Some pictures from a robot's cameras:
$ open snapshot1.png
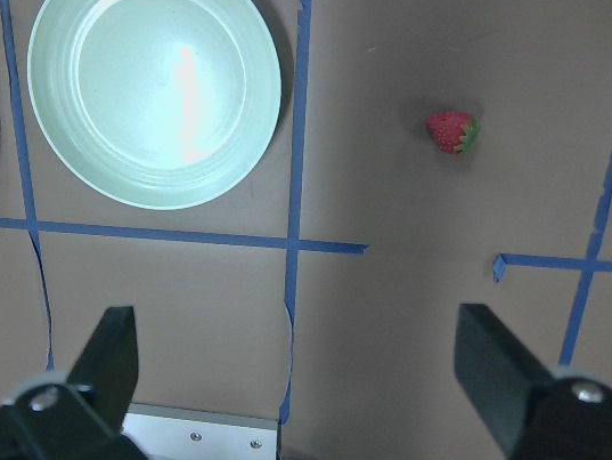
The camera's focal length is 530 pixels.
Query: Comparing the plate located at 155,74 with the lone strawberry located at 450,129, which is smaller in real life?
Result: the lone strawberry
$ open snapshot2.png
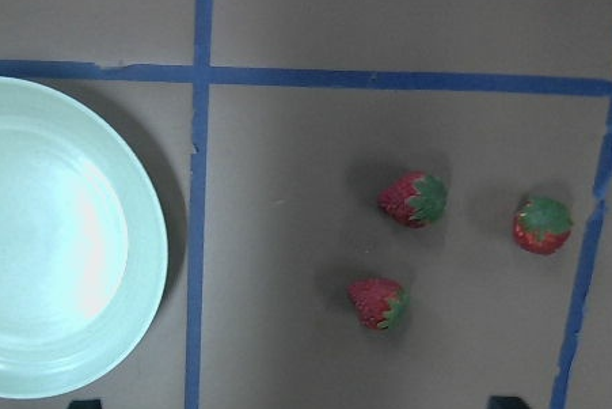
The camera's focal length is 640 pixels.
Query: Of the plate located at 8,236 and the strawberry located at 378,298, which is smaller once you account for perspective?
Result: the strawberry
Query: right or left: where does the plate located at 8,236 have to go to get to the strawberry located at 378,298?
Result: right
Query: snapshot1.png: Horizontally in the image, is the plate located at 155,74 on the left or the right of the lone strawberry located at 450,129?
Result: left
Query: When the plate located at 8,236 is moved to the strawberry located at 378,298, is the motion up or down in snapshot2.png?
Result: down
